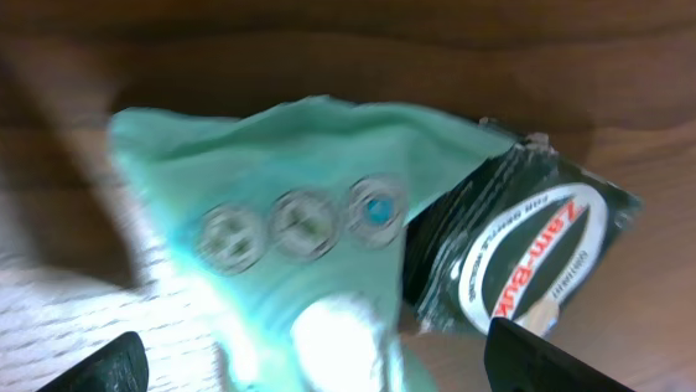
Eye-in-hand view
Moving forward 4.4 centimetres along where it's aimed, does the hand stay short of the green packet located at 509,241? No.
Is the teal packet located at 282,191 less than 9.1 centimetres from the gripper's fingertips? Yes.
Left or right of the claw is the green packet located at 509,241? right
